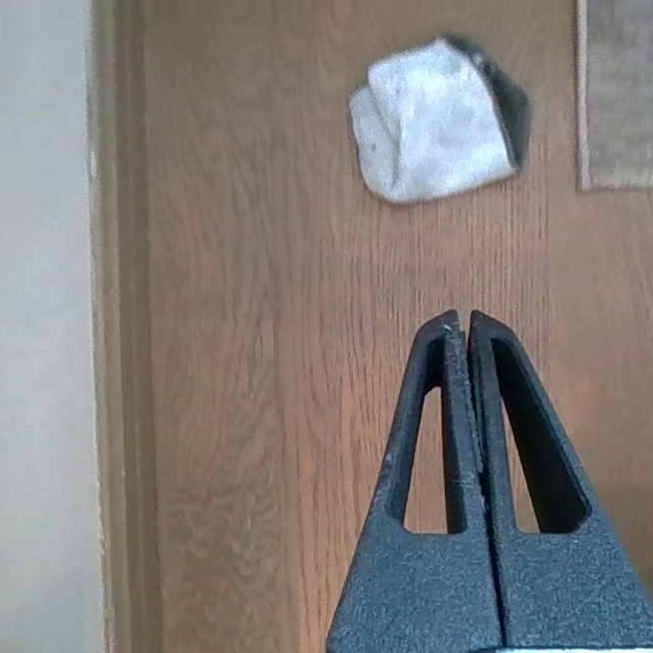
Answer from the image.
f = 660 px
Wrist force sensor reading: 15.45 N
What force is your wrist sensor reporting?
15.45 N
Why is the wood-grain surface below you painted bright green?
It isn't green; it's brown.
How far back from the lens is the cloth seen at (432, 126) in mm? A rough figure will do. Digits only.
552
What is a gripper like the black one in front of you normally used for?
Grasping and holding objects
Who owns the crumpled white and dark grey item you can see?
I can't tell who owns it from a photo.
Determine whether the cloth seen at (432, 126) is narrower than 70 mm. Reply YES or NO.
NO
